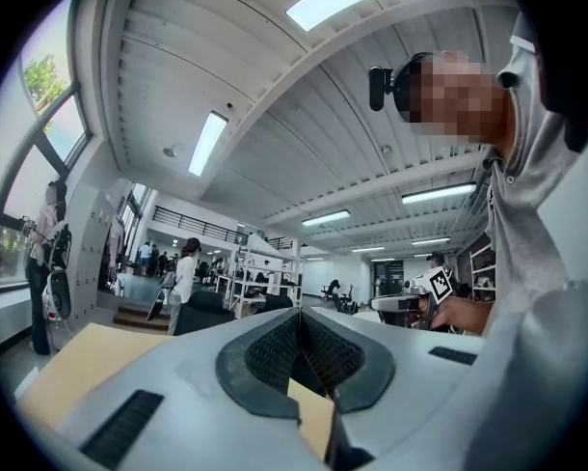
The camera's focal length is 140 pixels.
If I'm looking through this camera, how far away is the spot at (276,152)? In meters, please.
1.932 meters

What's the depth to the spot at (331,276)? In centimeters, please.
470.2 centimeters

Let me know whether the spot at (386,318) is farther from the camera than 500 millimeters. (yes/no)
no

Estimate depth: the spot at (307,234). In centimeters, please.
437.3 centimeters

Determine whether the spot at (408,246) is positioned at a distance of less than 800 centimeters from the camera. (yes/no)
yes

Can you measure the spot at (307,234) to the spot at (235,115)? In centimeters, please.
347.3 centimeters

